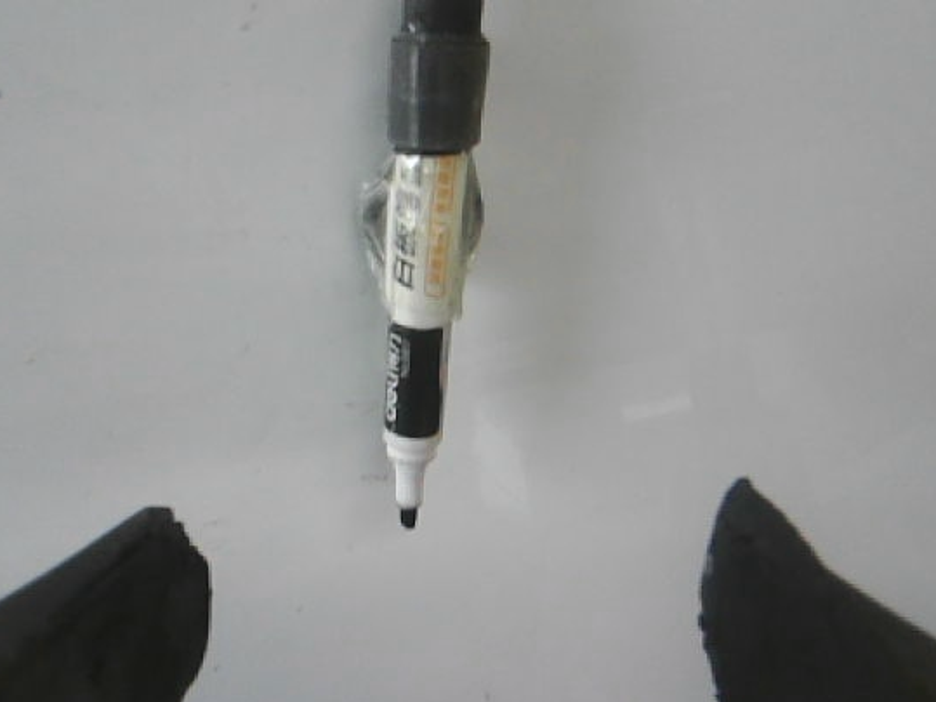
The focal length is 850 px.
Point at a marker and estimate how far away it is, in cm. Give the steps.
Pixel: (431, 216)
Opposite edges: (380, 258), (468, 266)
Span in the image = √((468 - 380)² + (266 - 258)²) = 88 px
Physical span ≈ 2.1 cm
Distance = focal length · physical span / span in the image = 850 · 2.1 / 88 = 20.3 cm
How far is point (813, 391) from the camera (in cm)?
25.1
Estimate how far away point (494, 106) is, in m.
0.201
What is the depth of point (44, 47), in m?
0.181
